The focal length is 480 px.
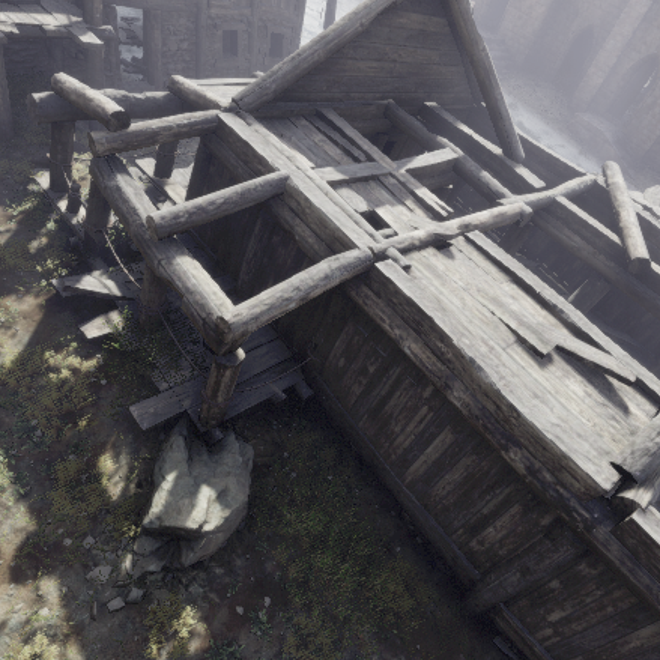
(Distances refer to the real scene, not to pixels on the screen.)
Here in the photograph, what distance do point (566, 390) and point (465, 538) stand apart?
9.39ft

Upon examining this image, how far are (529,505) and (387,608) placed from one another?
2.75 meters

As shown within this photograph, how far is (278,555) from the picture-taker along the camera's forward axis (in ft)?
24.0

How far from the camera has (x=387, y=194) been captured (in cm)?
938

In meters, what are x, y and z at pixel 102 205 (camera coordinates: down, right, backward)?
(-2.32, -4.19, -9.24)

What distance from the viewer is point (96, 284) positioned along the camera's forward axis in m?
9.34

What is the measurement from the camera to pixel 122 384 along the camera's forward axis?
8.50 m

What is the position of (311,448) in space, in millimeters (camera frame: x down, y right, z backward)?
(2195, -309, -8884)

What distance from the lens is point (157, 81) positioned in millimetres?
16556

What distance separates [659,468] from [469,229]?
16.8 feet

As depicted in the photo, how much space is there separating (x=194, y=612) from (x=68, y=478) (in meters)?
2.75

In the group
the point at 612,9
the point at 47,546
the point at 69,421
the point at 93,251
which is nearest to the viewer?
the point at 47,546

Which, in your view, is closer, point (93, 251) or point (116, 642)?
point (116, 642)

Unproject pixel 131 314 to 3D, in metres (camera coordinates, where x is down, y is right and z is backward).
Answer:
(-0.27, -3.56, -8.93)

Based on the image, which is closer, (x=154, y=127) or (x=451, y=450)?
(x=451, y=450)

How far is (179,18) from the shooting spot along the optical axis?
52.3 ft

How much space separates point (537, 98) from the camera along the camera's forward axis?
32056 mm

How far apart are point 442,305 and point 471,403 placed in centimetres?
150

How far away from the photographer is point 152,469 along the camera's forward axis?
311 inches

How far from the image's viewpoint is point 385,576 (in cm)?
758

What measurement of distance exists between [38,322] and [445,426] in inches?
295

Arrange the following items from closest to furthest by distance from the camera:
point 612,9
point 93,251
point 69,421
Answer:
point 69,421 < point 93,251 < point 612,9

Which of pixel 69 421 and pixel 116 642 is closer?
pixel 116 642
